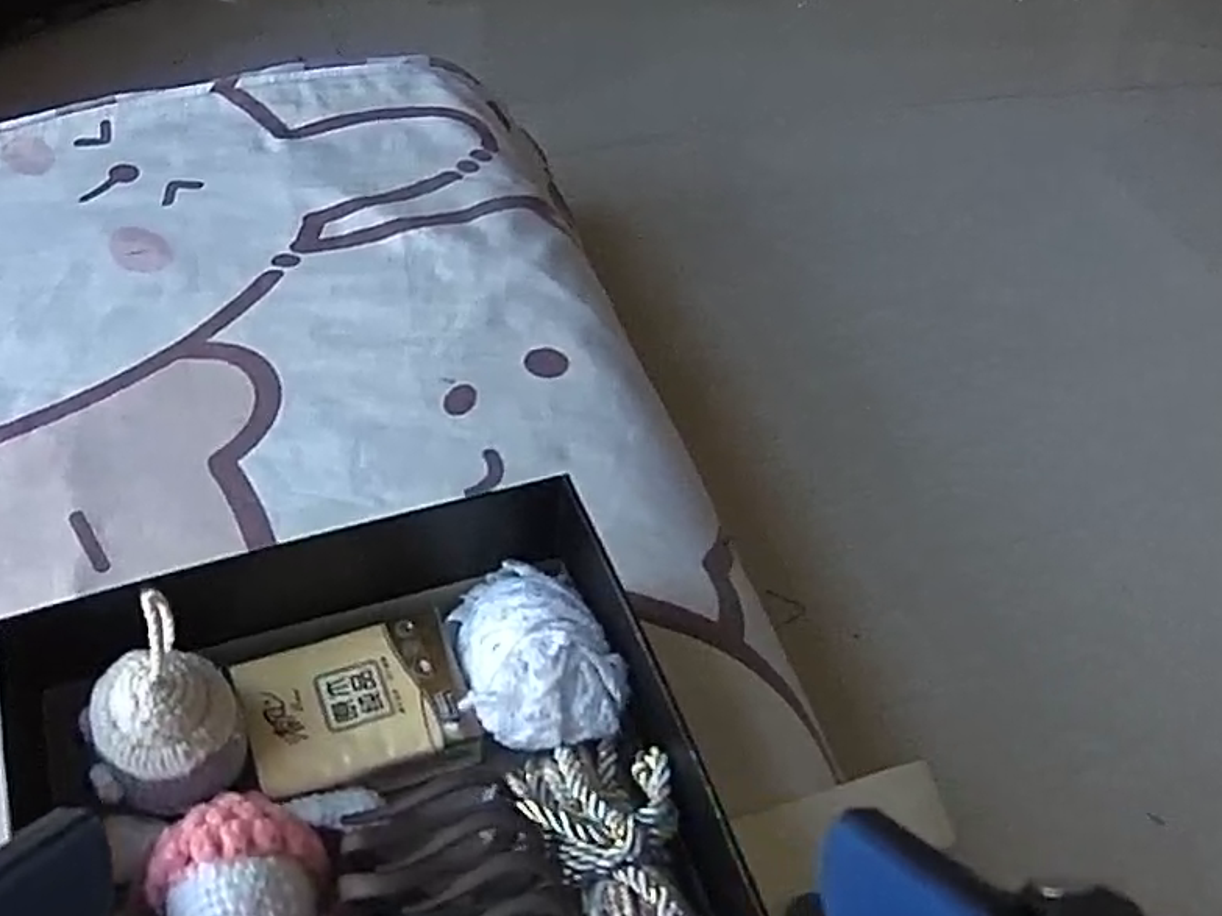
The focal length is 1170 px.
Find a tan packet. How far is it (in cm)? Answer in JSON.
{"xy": [345, 710], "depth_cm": 37.9}
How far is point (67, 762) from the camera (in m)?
0.368
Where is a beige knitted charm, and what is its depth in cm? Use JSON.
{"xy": [161, 713], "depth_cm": 33.8}
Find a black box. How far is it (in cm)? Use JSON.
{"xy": [298, 581], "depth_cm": 38.7}
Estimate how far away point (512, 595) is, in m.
0.386
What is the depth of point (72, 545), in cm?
46.2
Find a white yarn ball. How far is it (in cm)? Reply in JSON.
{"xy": [540, 659], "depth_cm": 35.5}
